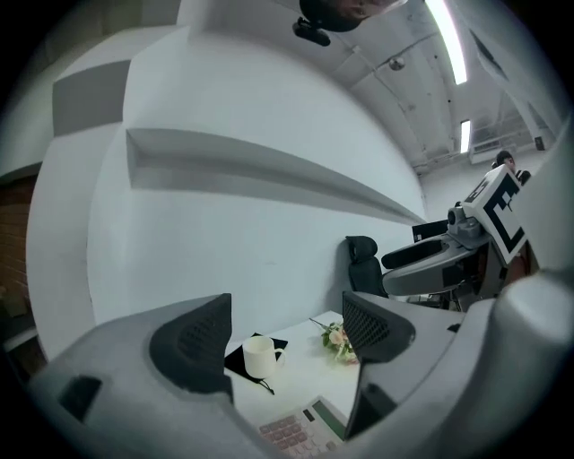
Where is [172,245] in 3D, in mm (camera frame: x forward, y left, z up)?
(394, 411, -62)

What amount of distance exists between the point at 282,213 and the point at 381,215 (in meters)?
1.172

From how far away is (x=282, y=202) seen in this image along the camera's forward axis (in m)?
0.653

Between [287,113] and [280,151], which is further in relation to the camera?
[287,113]

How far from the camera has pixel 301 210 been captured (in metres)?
0.708

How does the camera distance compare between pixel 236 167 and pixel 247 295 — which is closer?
pixel 247 295

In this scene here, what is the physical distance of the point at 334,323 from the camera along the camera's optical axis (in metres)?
0.400

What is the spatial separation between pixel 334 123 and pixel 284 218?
2.527 ft

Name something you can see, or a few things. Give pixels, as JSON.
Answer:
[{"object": "calculator", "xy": [304, 428]}]

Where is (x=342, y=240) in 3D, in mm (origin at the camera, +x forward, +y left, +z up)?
(839, -351, -84)

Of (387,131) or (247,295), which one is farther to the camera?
(387,131)

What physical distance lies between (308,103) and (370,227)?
3.496ft

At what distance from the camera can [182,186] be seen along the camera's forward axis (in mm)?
434

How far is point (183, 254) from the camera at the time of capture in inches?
16.13

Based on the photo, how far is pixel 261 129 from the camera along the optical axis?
459mm

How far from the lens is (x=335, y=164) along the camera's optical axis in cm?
66.7

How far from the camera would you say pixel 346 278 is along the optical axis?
0.810 m

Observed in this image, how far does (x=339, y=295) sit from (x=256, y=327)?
1.716 ft
